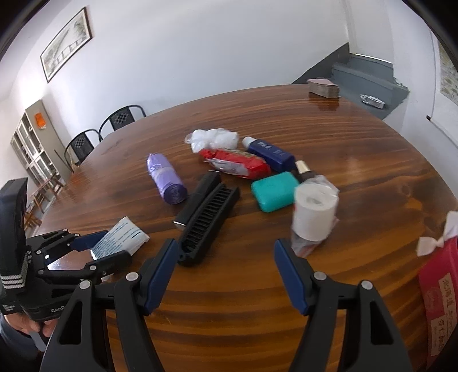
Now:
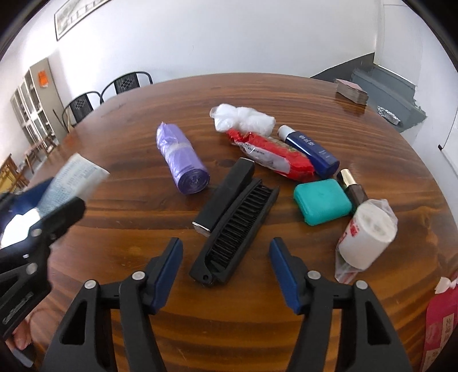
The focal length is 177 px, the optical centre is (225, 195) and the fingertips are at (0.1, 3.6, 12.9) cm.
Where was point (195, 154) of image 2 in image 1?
[176, 174]
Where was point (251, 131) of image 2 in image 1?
[218, 147]
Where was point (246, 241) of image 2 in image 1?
[210, 229]
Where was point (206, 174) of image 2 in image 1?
[183, 187]
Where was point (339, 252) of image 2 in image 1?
[293, 230]
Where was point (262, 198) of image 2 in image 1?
[223, 197]
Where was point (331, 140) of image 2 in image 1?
[297, 138]
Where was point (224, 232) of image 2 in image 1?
[195, 225]
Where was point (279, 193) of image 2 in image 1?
[241, 192]
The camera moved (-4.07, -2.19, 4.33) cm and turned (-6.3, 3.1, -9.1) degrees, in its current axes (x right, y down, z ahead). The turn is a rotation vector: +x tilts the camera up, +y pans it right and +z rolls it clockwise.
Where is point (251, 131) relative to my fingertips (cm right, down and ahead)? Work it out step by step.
Match in image 1: (218, 147)
Lens distortion: small
With the camera's turn undone = (218, 147) rotated by (6.3, -3.1, 9.1) degrees = (218, 124)
Disparity in x = 218 - 251 = -33 px
Pixels from centre = 218 - 225 = -7 px
Depth = (focal length × move right - pixels from centre × move ahead) / disparity = (177 × (-4.07) - (-7) × 4.33) / (-33) = (-720.39 - (-30.31)) / (-33) = -690.08 / (-33) = 20.9 cm
Right of the camera ≈ 3.3 cm
Down from the camera ≈ -8.1 cm
From the fingertips = (right, down, depth) - fingertips = (3.3, -8.1, 20.9) - (0.1, 3.6, 12.9) = (3.2, -11.7, 8.0) cm
Between the fingers? no
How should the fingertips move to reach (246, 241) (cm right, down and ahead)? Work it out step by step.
Match in image 1: (210, 229)
Lens distortion: small
With the camera's turn undone = (210, 229) rotated by (6.3, -3.1, 9.1) degrees = (197, 206)
Disparity in x = 197 - 246 = -49 px
Pixels from centre = 197 - 225 = -28 px
Depth = (focal length × move right - pixels from centre × move ahead) / disparity = (177 × (-4.07) - (-28) × 4.33) / (-49) = (-720.39 - (-121.24)) / (-49) = -599.15 / (-49) = 12.2 cm
Right of the camera = (x - centre x) × depth / focal length = (246 - 225) × 12.2 / 177 = 1.4 cm
Down from the camera = (y - centre y) × depth / focal length = (241 - 195) × 12.2 / 177 = 3.2 cm
From the fingertips = (right, down, depth) - fingertips = (1.4, 3.2, 12.2) - (0.1, 3.6, 12.9) = (1.3, -0.4, -0.7) cm
Between the fingers? yes
